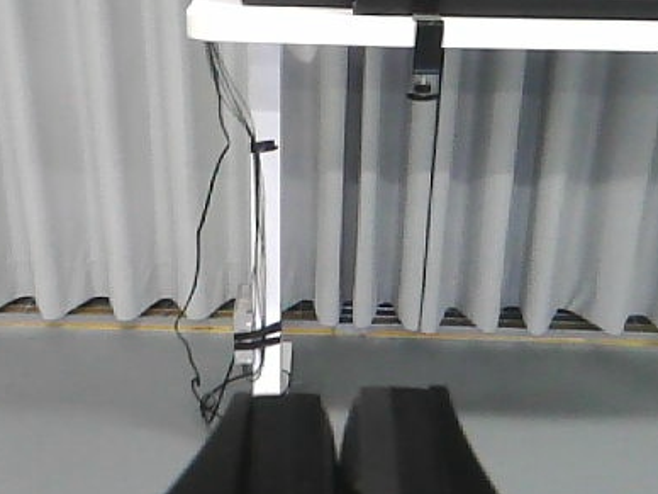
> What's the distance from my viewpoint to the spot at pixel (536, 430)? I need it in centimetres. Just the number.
159
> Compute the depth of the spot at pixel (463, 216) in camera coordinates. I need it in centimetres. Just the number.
176
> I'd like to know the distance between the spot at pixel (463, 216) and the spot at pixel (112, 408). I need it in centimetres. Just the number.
81
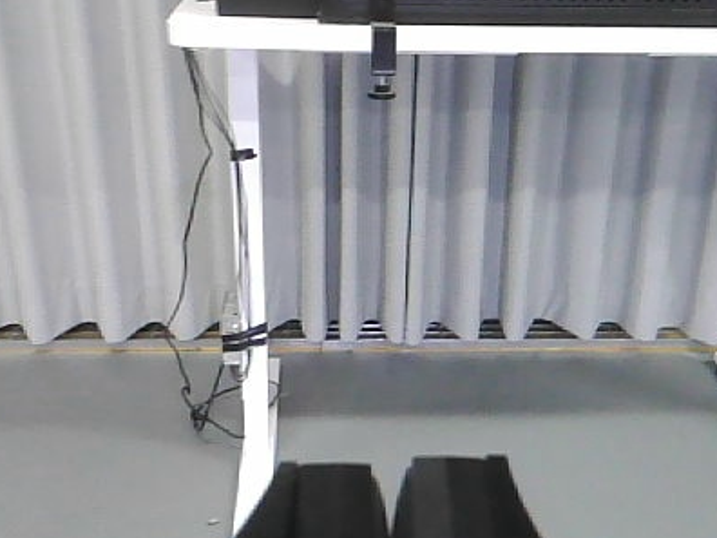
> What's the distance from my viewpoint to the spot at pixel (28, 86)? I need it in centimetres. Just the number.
181
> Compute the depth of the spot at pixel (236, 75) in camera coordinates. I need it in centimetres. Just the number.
133
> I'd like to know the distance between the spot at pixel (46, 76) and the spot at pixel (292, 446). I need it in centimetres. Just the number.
89
